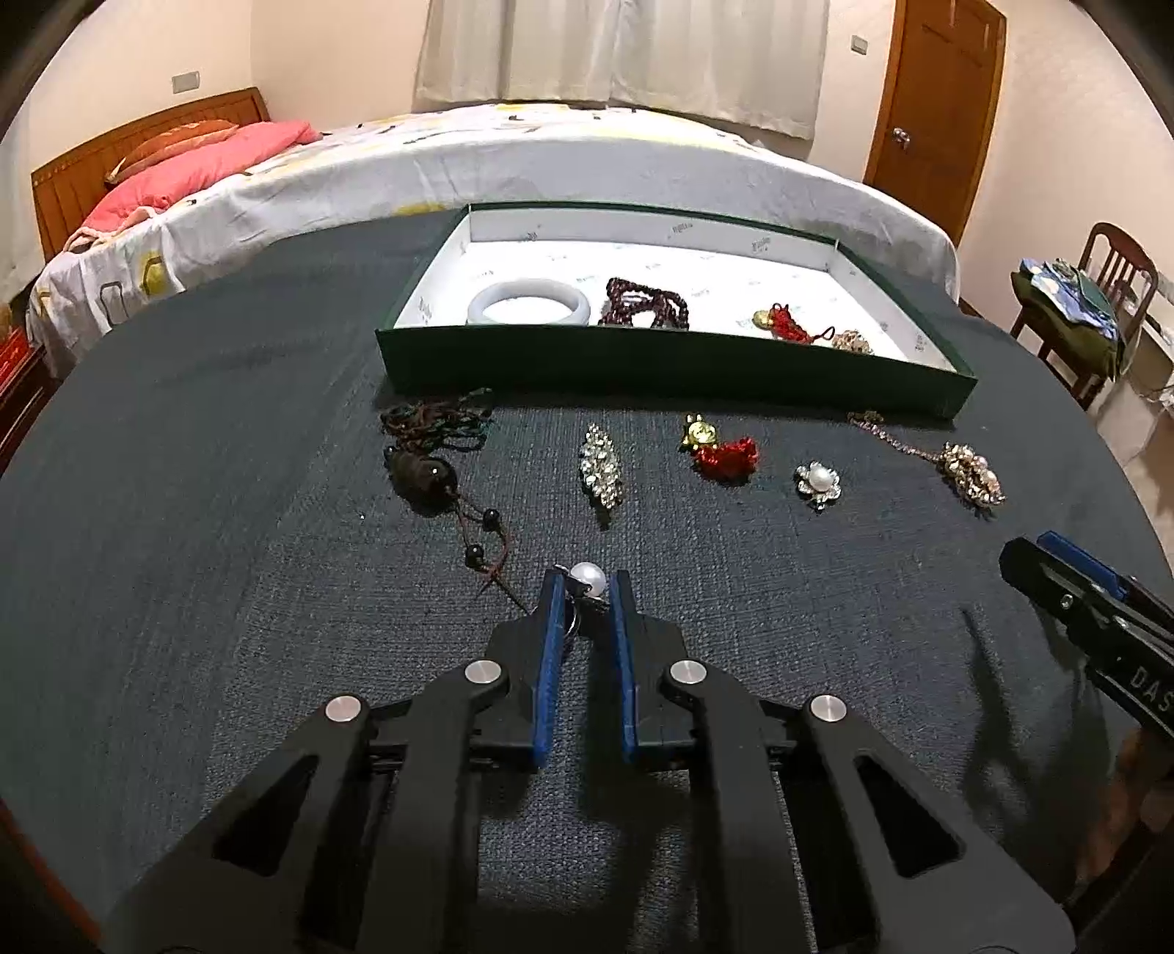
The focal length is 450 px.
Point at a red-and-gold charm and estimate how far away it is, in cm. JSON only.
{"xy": [723, 452], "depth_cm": 17.0}
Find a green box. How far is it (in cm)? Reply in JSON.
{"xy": [661, 368], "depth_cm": 19.1}
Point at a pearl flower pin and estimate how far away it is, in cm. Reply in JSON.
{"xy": [819, 485], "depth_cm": 16.8}
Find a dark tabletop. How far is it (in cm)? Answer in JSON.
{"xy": [221, 588], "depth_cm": 12.3}
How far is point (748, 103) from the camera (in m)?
1.30
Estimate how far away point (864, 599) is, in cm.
13.9
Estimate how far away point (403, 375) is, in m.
0.19
